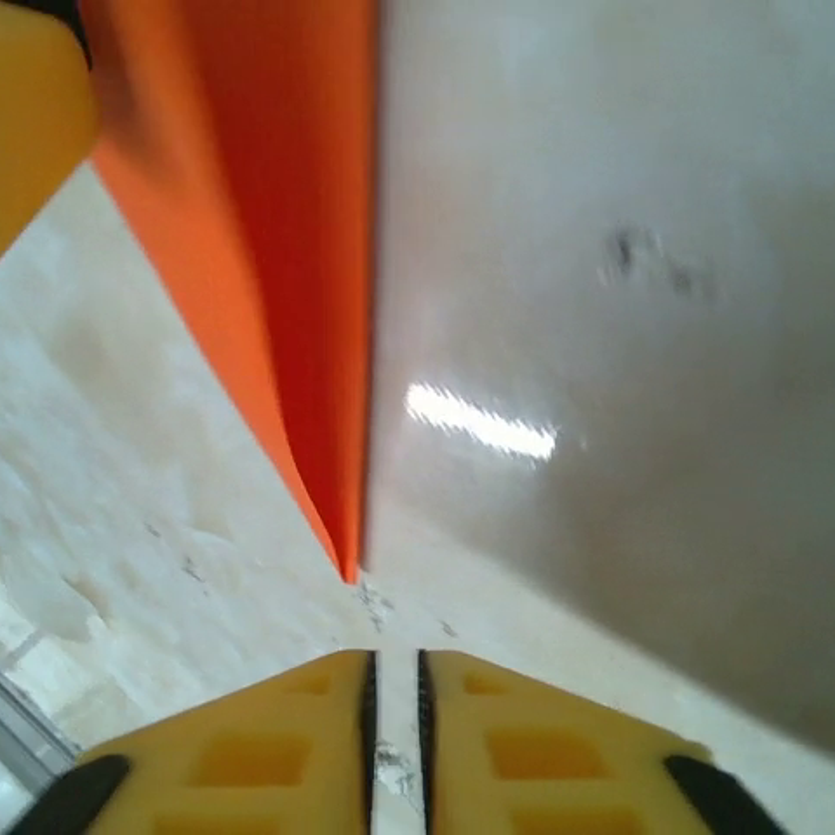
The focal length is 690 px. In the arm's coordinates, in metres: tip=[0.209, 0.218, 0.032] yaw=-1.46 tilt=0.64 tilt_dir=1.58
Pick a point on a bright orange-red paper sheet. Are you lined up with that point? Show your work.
Bright orange-red paper sheet: pixel (233, 157)
Going straight down, the gripper lands at: (488, 596)
Error right in the image ≈ -0.045 m
Error up in the image ≈ 0.066 m
Image right, in the arm's axes = (cos(yaw), sin(yaw)) = (cos(-1.46), sin(-1.46)) = (0.111, -0.994)
Image up, in the arm's axes = (-sin(yaw), cos(yaw)) = (0.994, 0.111)
Move = error right * image right + error up * image up = -0.045 * (0.111, -0.994) + 0.066 * (0.994, 0.111) = (0.061, 0.052) m
Goal = tip + move = (0.209, 0.218) + (0.061, 0.052) = (0.270, 0.270) m
Distance to move = sqrt(0.061^2 + 0.052^2) = 0.080 m
Lined up (within 0.02 m)? 0.080 >= 0.02, so no
